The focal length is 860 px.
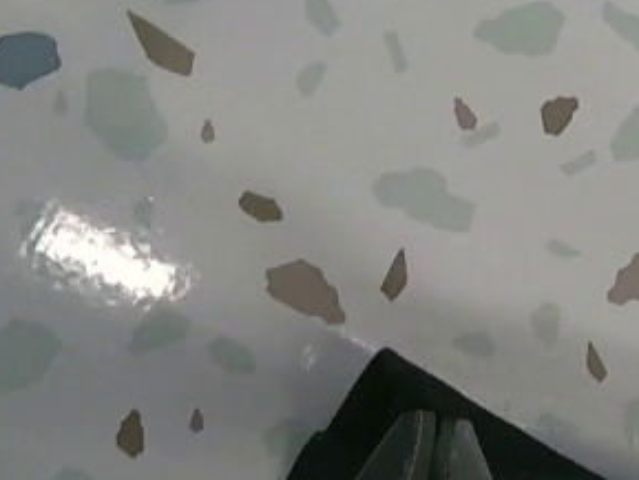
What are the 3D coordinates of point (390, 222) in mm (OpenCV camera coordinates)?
(18, -4, 213)

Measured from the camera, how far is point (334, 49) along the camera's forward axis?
0.22 metres

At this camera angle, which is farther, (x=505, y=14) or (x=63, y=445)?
(x=505, y=14)

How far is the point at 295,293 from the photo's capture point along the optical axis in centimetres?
20.9

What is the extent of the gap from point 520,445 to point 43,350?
0.374 feet

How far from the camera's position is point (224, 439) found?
20.4 cm

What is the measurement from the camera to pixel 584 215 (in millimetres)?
219

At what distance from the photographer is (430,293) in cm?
21.3

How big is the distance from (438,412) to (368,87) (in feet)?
0.27

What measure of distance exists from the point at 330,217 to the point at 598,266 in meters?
0.07

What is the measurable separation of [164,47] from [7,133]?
3.9cm

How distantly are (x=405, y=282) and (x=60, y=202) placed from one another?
80mm

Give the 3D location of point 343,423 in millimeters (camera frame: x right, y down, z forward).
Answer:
(6, 44, 207)

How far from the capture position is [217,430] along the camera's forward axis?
204 mm

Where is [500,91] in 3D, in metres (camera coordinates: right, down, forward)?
(0.047, -0.038, 0.219)

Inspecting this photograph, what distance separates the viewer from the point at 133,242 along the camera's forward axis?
0.21 m

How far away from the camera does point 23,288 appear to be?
0.666 feet

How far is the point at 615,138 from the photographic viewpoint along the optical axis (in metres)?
0.22

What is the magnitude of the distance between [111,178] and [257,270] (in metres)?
0.04
